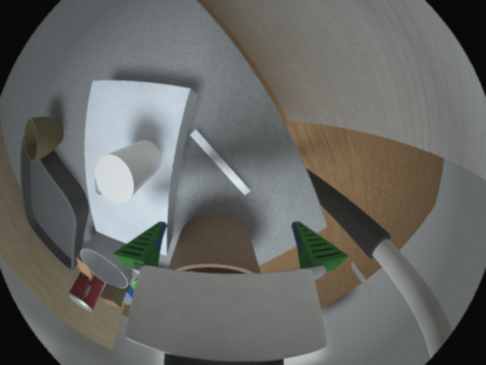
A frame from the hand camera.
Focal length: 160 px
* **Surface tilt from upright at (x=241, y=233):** 3 degrees
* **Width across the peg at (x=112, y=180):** 36 millimeters
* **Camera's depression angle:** 66 degrees
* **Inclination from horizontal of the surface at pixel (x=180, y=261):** 87 degrees
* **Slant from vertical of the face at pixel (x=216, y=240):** 2 degrees
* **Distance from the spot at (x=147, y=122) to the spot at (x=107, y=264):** 316 millimeters
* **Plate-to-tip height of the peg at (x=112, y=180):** 55 millimeters
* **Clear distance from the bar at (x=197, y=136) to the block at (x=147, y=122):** 5 millimeters
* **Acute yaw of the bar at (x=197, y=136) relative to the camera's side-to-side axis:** 52 degrees
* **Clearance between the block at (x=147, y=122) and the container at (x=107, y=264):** 35 millimeters
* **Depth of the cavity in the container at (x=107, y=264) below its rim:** 52 millimeters
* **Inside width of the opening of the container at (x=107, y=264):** 102 millimeters
